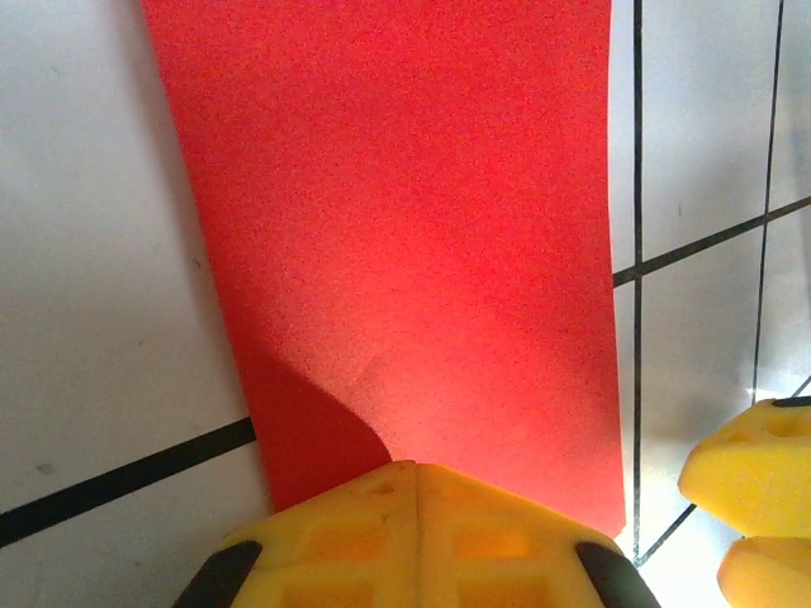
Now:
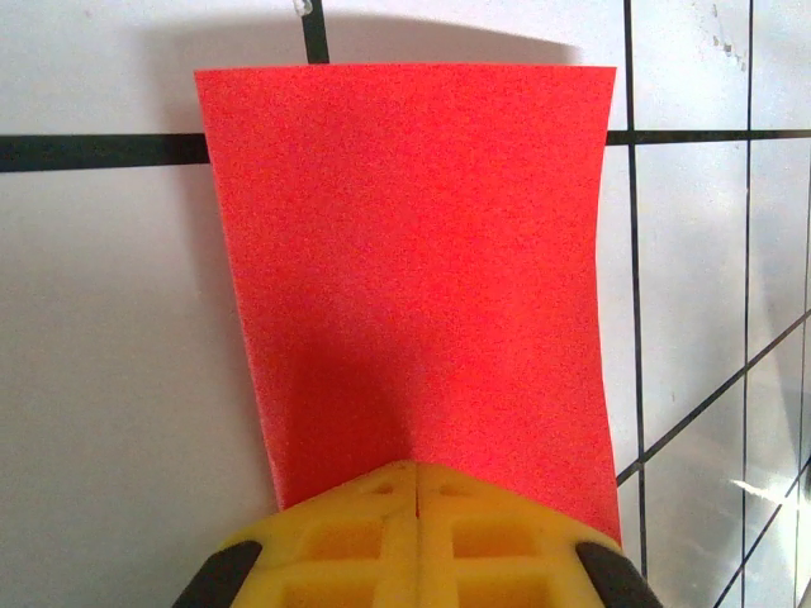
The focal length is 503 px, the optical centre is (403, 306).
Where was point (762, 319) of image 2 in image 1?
[788, 168]
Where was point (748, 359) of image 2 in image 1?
[769, 209]
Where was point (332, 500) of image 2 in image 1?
on the gripper
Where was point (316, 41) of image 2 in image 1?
out of view
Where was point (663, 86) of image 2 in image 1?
out of view
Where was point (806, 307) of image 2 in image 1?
out of view
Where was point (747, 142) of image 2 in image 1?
out of view
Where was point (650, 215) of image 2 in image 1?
out of view
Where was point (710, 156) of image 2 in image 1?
out of view
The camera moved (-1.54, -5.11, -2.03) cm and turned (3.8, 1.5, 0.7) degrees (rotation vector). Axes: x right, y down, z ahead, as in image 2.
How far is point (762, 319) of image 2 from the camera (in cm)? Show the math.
In image 1: (788, 168)
Lens distortion: small
Corrected for the turn = (788, 168) rotated by (-3.8, -1.5, -0.7) degrees = (760, 201)
Disparity in y = 201 - 319 = -118 px
Pixels from centre = 201 - 306 = -105 px
Depth = (focal length * move down - pixels from centre * move ahead) / disparity = (503 * (-5.11) - (-105) * (-2.03)) / (-118) = (-2570.33 - 213.15) / (-118) = -2783.48 / (-118) = 23.6 cm
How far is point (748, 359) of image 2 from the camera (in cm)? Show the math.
In image 1: (769, 209)
Lens distortion: small
Corrected for the turn = (769, 209) rotated by (-3.8, -1.5, -0.7) degrees = (745, 240)
Disparity in y = 240 - 359 = -119 px
Pixels from centre = 240 - 306 = -66 px
Depth = (focal length * move down - pixels from centre * move ahead) / disparity = (503 * (-5.11) - (-66) * (-2.03)) / (-119) = (-2570.33 - 133.98) / (-119) = -2704.31 / (-119) = 22.7 cm
